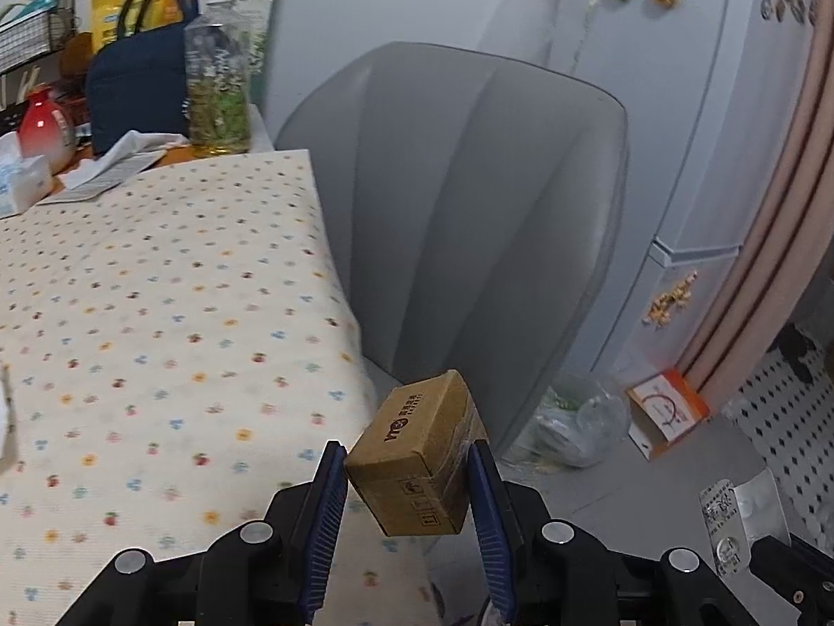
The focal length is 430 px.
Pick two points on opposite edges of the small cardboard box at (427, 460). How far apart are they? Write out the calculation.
Physical span ≈ 3.5 cm
Edges: (353, 486), (468, 446)
Span in pixels = √((468 − 353)² + (486 − 446)²) = 122 px
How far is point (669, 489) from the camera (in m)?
1.006
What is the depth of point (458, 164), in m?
0.482
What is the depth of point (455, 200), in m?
0.492
